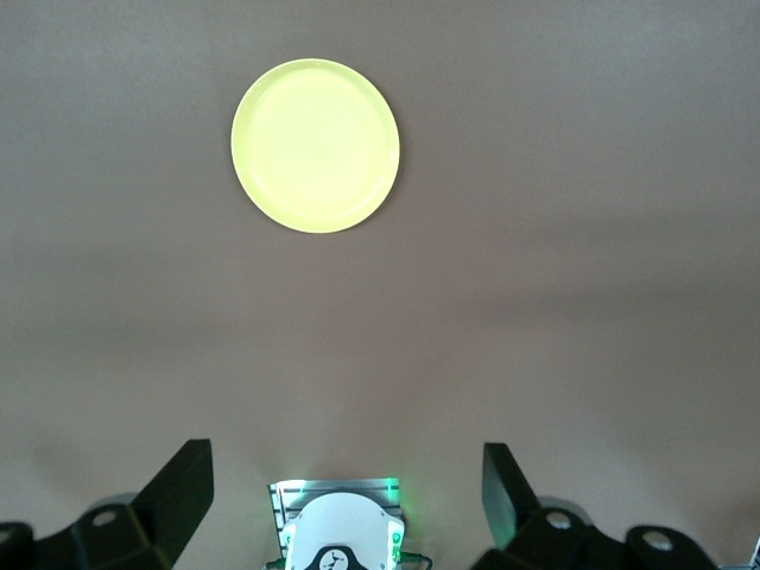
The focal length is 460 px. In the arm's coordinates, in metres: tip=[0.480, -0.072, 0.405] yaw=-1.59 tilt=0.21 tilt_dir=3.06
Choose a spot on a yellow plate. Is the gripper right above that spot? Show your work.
Yellow plate: pixel (315, 133)
Where the gripper would land: (374, 225)
Offset right in the image ≈ -0.063 m
Offset up in the image ≈ 0.106 m
Image right, in the arm's axes = (cos(yaw), sin(yaw)) = (cos(-1.59), sin(-1.59)) = (-0.019, -1.000)
Image up, in the arm's axes = (-sin(yaw), cos(yaw)) = (1.000, -0.019)
Move = offset right · image right + offset up · image up = -0.063 · (-0.019, -1.000) + 0.106 · (1.000, -0.019) = (0.107, 0.061) m
New position = tip + move = (0.480, -0.072) + (0.107, 0.061) = (0.587, -0.011) m
Distance to move = √(0.107² + 0.061²) = 0.123 m
Lined up (within 0.02 m)? 0.123 ≥ 0.02, so no
